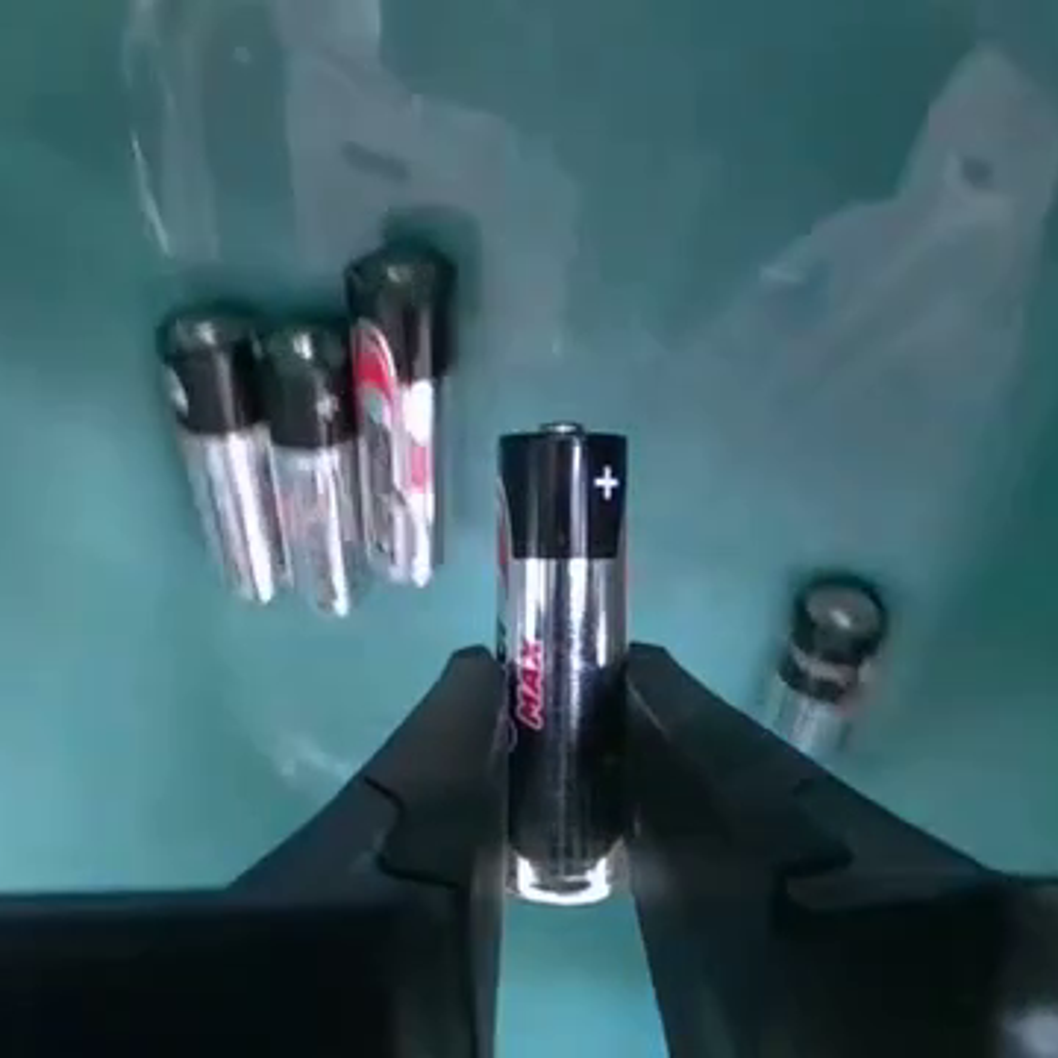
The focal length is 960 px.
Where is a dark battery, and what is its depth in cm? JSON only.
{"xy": [553, 574], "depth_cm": 9.4}
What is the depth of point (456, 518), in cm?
15.6
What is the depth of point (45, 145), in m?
0.13
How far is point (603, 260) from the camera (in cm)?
12.1
